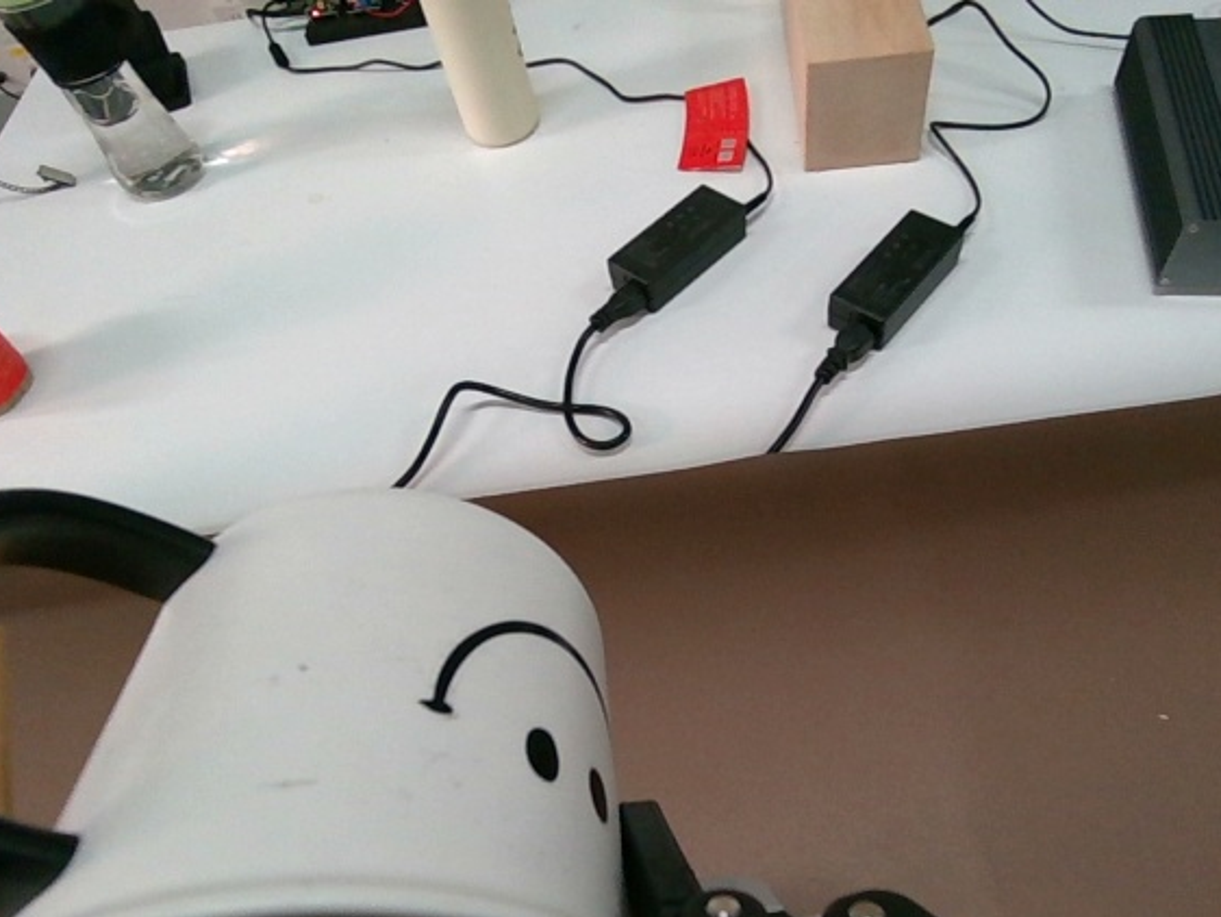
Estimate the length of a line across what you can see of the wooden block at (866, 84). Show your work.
True size: about 10.1 cm
Edges: (794, 84), (928, 84)
Size in the image = 928 - 794 = 134 px
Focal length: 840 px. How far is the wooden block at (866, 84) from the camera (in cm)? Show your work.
Distance = focal length * true size / size in the image = 840 * 10.1 / 134 = 63.3 cm
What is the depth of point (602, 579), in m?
0.501
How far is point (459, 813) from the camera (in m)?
0.112
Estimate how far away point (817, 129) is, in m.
0.656
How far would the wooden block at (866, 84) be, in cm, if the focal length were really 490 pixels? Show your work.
Distance = focal length * true size / size in the image = 490 * 10.1 / 134 = 36.9 cm
